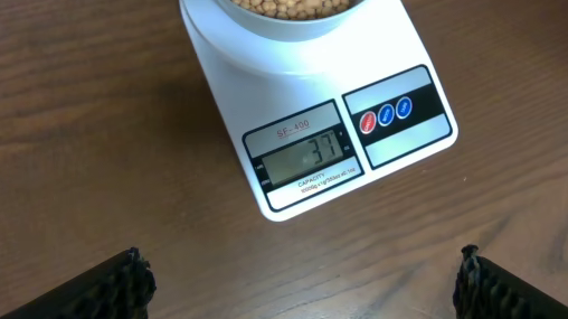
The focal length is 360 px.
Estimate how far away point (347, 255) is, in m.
0.249
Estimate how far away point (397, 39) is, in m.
0.260
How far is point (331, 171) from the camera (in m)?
0.243
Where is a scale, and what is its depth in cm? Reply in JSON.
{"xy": [281, 87], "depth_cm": 24.2}
